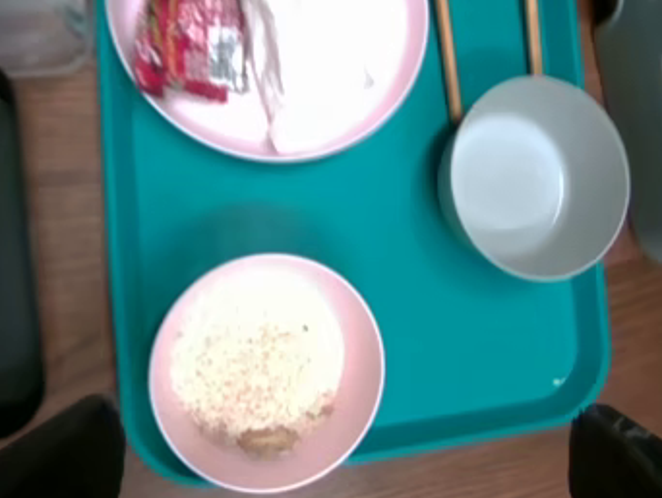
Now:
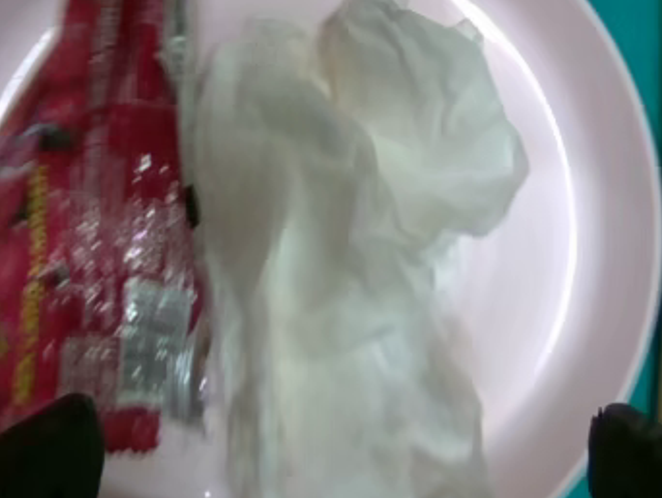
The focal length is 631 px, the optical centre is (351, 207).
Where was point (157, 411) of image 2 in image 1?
[225, 85]
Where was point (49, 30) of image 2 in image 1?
out of view
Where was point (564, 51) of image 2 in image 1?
out of view
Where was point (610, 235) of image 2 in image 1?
out of view
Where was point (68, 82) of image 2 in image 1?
out of view
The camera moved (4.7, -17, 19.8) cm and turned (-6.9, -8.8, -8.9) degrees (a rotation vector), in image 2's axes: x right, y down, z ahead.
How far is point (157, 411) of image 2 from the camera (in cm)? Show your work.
Same point in image 1: (225, 85)
Lens distortion: small
Without the rotation = (225, 85) rotated by (6.9, 8.8, 8.9) degrees = (347, -4)
Parallax in y = -4 - 411 = -415 px
Pixels from centre = -4 - 207 = -211 px
Depth = (focal length · move down - pixels from centre · move ahead) / parallax = (631 · (-17) - (-211) · 19.8) / (-415) = (-10727 - (-4177.8)) / (-415) = -6549.2 / (-415) = 15.8 cm
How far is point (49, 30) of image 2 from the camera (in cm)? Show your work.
Same point in image 1: out of view, so can't triangulate
Depth by eye ≈ 14.7 cm
